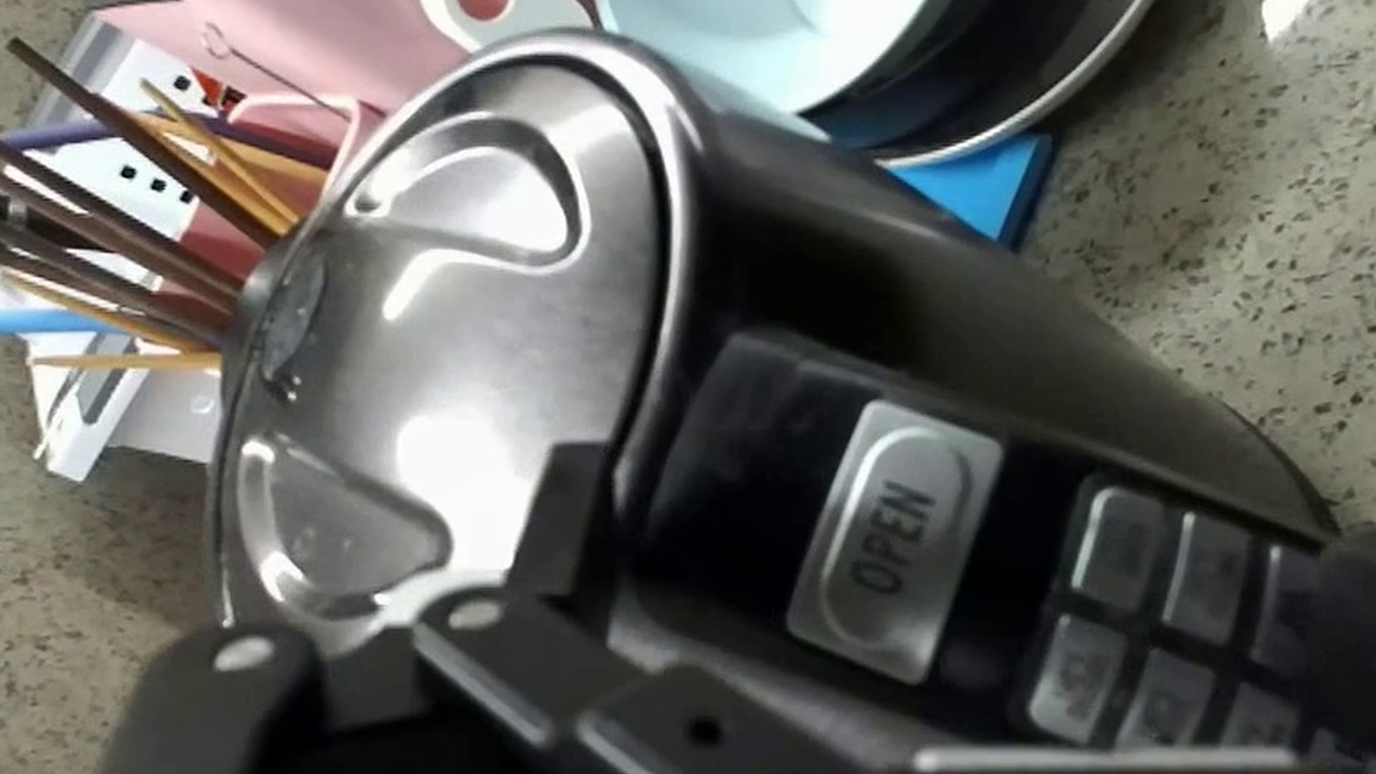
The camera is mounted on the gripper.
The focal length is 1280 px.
Seen from the camera, the OPEN button lies at a depth of 149 mm.
The keypad lies at roughly 147 mm from the camera.
End to end, the OPEN button spans about 30 mm.
The width of the OPEN button is 18 mm.
